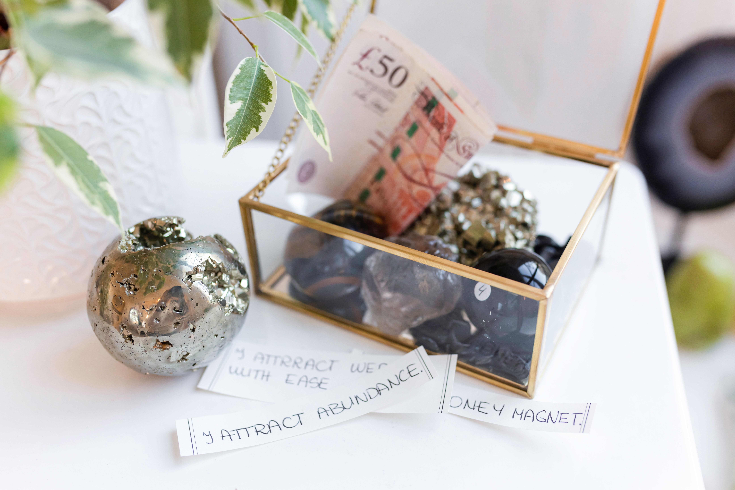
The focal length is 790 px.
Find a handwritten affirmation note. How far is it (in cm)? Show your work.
Pixel: (306, 408)
Edges: (179, 448), (434, 371)
Size in pixels = √((434 - 179)² + (448 - 371)²) = 266 px
True size ≈ 10.4 cm
Depth = focal length × true size / size in pixels = 790 × 10.4 / 266 = 30.9 cm
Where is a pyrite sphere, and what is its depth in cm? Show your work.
Pixel: (167, 297)
Edges: (87, 312), (247, 281)
Size in pixels = √((247 - 87)² + (312 - 281)²) = 163 px
True size ≈ 6.0 cm
Depth = focal length × true size / size in pixels = 790 × 6.0 / 163 = 29.1 cm
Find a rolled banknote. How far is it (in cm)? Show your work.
Pixel: (389, 128)
Edges: (353, 200), (428, 55)
Size in pixels = √((428 - 353)² + (200 - 55)²) = 163 px
True size ≈ 7.2 cm
Depth = focal length × true size / size in pixels = 790 × 7.2 / 163 = 34.9 cm
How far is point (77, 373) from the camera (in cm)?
32.8
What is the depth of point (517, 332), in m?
0.30
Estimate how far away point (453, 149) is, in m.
0.34
